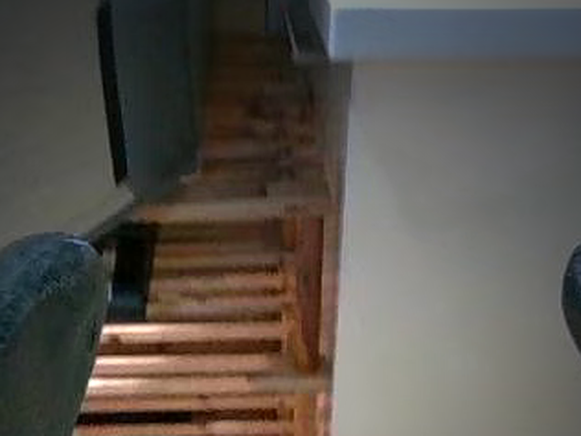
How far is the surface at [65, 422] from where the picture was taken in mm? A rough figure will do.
88 millimeters.
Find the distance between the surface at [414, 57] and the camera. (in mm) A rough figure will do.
451 millimeters.
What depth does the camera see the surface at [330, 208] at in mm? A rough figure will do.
547 millimeters.
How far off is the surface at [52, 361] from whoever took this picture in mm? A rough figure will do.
83 millimeters.
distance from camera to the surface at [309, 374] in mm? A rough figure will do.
644 millimeters.
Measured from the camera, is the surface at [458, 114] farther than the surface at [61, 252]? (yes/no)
Yes.
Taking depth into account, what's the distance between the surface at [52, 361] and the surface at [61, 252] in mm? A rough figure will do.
15 millimeters.
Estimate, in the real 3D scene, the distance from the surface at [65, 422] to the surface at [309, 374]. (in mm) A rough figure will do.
569 millimeters.
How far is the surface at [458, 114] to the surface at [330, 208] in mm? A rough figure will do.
121 millimeters.
